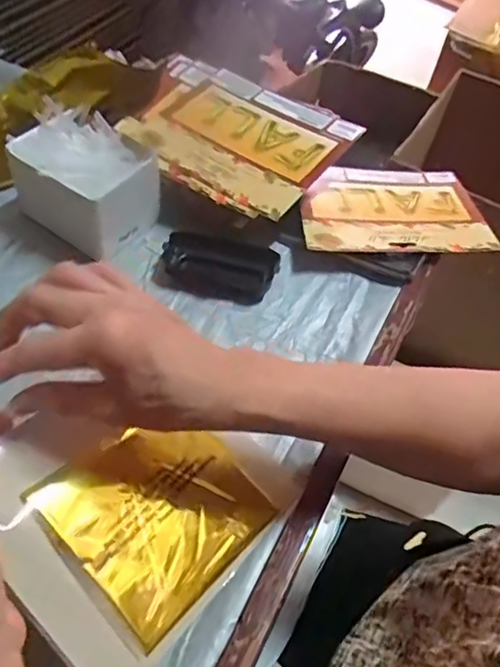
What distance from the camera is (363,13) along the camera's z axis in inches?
68.39

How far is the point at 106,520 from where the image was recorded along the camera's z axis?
0.34m

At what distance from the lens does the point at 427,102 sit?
137.5cm

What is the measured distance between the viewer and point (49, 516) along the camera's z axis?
0.33 meters

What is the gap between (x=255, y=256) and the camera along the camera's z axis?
562 millimetres

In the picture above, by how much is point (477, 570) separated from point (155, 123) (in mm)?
519

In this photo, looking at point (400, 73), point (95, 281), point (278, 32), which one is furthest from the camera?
point (400, 73)

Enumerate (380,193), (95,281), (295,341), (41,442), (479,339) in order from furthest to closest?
1. (479,339)
2. (380,193)
3. (295,341)
4. (41,442)
5. (95,281)

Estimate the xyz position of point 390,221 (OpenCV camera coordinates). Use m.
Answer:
(0.146, -0.116, 0.598)

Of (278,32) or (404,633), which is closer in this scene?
(404,633)

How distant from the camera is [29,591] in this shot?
0.31 metres

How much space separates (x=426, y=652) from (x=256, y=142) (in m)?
0.48

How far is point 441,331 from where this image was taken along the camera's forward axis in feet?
3.63

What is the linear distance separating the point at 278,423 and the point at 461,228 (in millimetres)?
365

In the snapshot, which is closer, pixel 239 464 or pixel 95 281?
pixel 95 281

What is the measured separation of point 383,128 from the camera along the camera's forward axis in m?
1.55

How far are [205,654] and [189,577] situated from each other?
48 mm

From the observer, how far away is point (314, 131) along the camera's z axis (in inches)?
23.88

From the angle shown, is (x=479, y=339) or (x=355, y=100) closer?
(x=479, y=339)

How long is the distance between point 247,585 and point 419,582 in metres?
0.11

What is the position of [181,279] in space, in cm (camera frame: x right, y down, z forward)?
(-6.7, -5.2, 54.9)

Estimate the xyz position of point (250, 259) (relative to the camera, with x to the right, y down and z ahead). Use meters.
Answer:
(0.000, -0.072, 0.561)

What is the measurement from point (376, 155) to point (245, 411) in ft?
3.98
